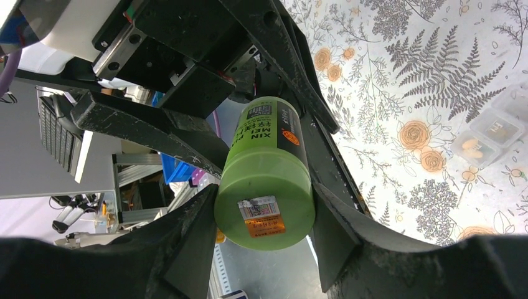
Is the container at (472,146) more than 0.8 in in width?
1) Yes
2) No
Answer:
1
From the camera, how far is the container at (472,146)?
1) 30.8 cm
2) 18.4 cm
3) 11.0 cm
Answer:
1
